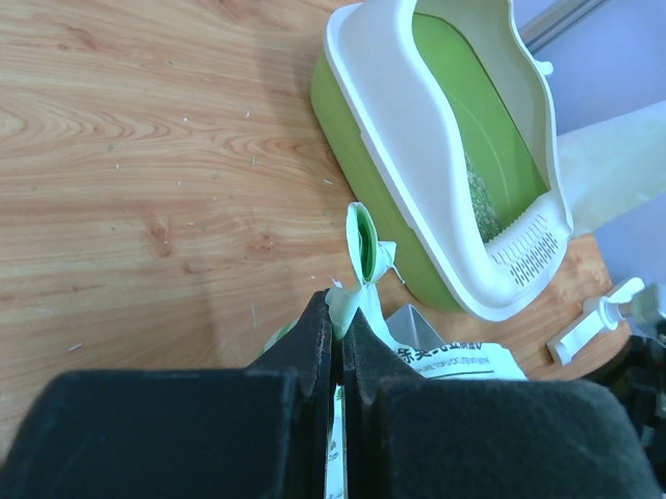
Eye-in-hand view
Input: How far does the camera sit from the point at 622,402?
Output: 34.2 cm
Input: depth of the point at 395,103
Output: 35.5 cm
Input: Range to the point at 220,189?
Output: 36.1 cm
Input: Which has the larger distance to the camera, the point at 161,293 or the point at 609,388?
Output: the point at 609,388
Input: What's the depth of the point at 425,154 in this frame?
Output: 35.5 cm
